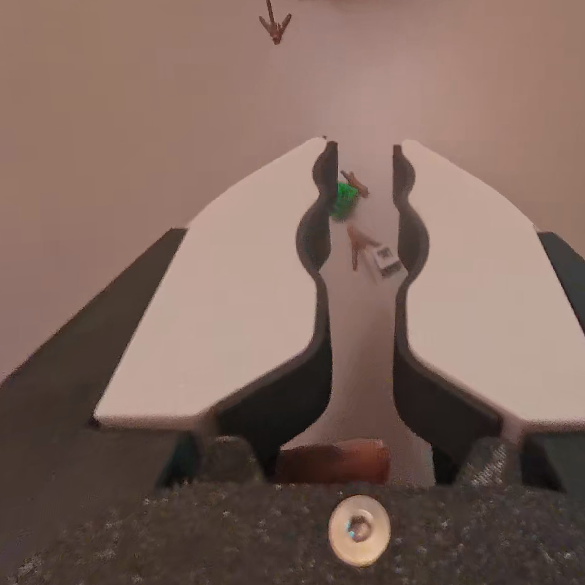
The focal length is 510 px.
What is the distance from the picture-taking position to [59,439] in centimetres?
7.0

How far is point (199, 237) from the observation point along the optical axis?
0.10 metres

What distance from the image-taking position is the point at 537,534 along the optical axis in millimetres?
52

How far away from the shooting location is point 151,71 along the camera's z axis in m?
0.24
